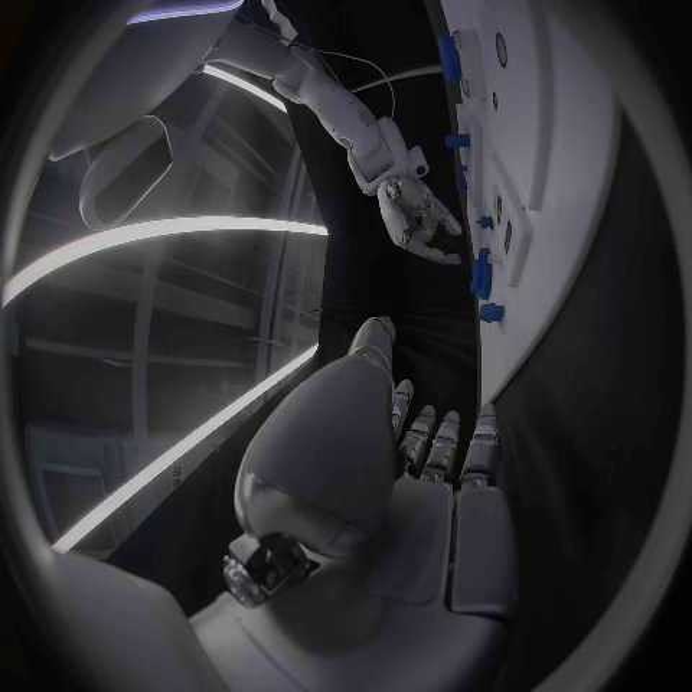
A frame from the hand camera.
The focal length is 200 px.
Is the spot at [229, 316] set back farther from the camera than the spot at [336, 267]?
A. No
B. Yes
B

Looking at this photo, what's the depth of the spot at [176, 261]?
A. 250 cm
B. 149 cm
C. 422 cm
B

Do you think the spot at [505, 251] or the spot at [185, 379] is closer to the camera?
A. the spot at [505, 251]
B. the spot at [185, 379]
A

